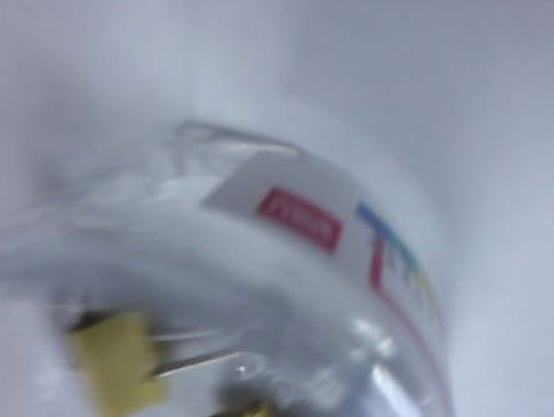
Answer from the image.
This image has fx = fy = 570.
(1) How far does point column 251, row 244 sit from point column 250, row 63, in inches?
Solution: 1.5 in
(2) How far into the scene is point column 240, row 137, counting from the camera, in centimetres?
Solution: 12.3 cm
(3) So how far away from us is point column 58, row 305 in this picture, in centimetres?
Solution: 14.1 cm
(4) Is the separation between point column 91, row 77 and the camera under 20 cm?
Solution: Yes
